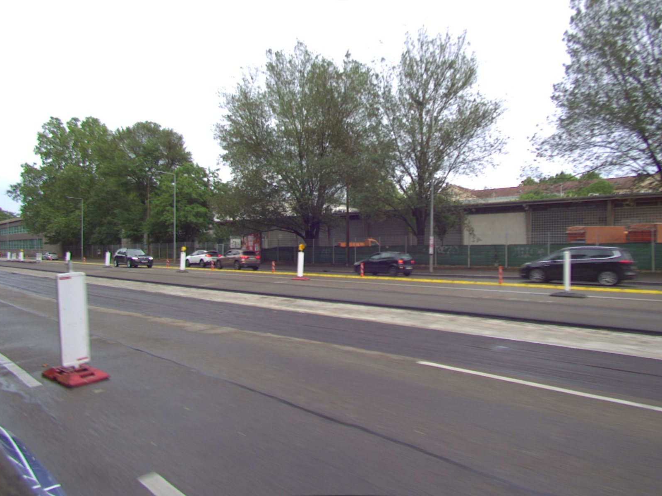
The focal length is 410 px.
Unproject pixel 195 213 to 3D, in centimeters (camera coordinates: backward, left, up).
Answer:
(-5043, 1633, 405)

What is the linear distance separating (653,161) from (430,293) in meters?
16.8

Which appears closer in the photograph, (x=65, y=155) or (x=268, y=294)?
(x=268, y=294)

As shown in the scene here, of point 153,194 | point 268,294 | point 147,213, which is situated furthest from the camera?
point 153,194

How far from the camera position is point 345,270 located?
110ft

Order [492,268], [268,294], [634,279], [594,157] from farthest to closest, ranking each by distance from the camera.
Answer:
1. [492,268]
2. [594,157]
3. [634,279]
4. [268,294]

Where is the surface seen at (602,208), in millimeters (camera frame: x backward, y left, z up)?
(-31426, -21156, 3031)

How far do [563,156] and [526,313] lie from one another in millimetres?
16086

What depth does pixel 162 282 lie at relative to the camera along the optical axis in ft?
70.5

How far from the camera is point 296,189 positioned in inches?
1218

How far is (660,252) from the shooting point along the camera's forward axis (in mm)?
20425

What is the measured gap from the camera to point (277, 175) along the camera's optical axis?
99.8 feet

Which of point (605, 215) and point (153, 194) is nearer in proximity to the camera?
point (605, 215)

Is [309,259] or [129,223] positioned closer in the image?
[309,259]

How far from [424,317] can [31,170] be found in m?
90.4

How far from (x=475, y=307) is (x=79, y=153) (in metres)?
87.4

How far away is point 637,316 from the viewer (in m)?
7.97

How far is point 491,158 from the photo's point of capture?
26.7 m

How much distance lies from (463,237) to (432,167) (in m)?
15.0

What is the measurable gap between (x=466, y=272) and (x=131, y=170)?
5215 centimetres

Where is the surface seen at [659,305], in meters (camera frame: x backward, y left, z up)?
(-9.73, -7.97, -1.36)

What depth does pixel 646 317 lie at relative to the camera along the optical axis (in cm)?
793

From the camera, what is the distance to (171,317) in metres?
10.6
